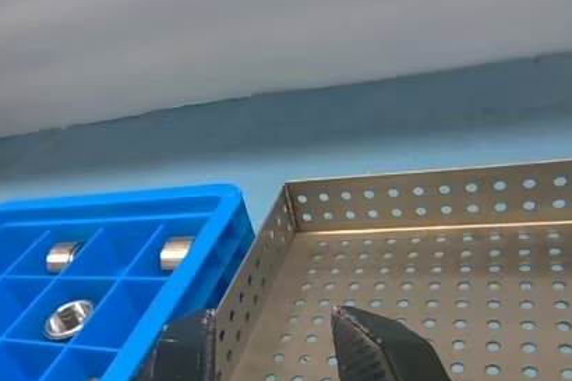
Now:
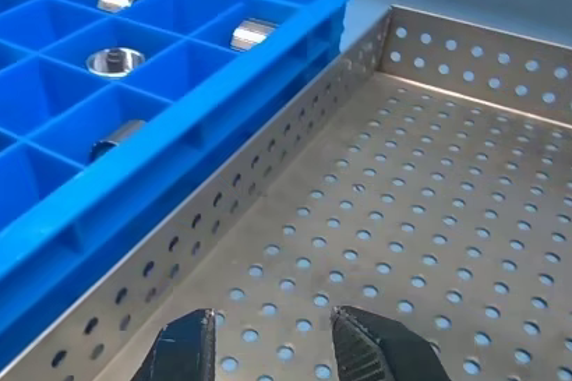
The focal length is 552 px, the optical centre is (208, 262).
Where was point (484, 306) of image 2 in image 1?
out of view
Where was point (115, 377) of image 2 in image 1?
out of view
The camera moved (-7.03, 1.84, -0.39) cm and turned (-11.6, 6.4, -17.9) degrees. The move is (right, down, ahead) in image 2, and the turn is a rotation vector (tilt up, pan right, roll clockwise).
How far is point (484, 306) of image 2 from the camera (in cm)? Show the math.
Same point in image 1: out of view, so can't triangulate
Estimated depth ~ 24.1 cm
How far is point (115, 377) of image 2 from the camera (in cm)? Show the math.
Same point in image 1: out of view, so can't triangulate
Estimated depth ~ 21.3 cm
